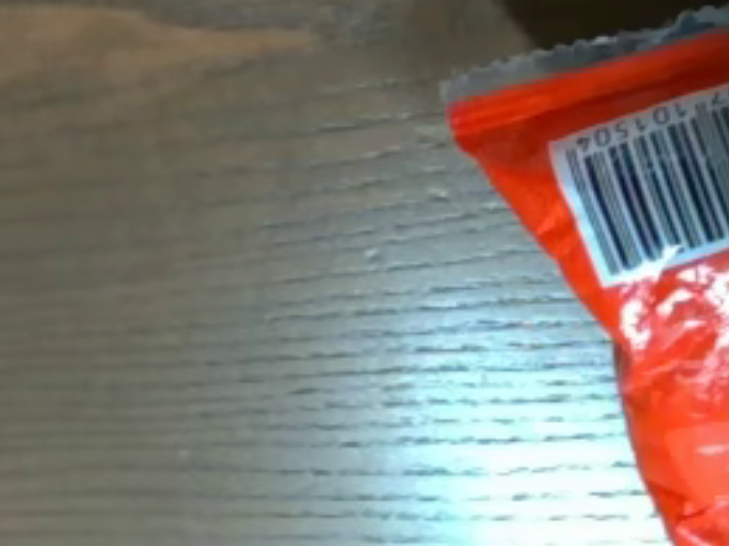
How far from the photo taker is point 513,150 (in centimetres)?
12.6

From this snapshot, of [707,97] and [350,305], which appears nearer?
[707,97]

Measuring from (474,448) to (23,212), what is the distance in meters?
0.102

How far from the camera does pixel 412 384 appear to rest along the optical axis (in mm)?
173

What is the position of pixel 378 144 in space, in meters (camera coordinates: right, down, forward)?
(0.003, -0.022, 0.161)

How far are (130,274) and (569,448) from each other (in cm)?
9.2

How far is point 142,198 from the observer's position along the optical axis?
0.181 meters

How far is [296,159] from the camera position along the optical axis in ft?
0.548

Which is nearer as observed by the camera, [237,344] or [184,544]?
[237,344]

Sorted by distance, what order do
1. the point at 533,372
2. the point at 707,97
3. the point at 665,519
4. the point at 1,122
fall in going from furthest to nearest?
the point at 1,122
the point at 533,372
the point at 665,519
the point at 707,97

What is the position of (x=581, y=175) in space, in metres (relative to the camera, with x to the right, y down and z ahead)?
(0.029, -0.013, 0.120)

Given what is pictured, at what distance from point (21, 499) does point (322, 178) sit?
4.34 inches

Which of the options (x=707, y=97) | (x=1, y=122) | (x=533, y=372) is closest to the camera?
(x=707, y=97)

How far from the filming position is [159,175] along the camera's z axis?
7.00 inches

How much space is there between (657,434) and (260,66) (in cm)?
9.2

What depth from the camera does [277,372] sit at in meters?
0.182

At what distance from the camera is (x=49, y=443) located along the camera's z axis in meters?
0.207

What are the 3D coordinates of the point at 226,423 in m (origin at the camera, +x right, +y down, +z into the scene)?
(-0.028, 0.031, 0.190)

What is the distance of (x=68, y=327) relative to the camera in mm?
196

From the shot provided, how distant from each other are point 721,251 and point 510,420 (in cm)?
6.6

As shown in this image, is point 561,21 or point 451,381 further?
point 451,381

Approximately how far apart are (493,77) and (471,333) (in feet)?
0.174

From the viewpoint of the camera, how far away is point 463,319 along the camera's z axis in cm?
16.5
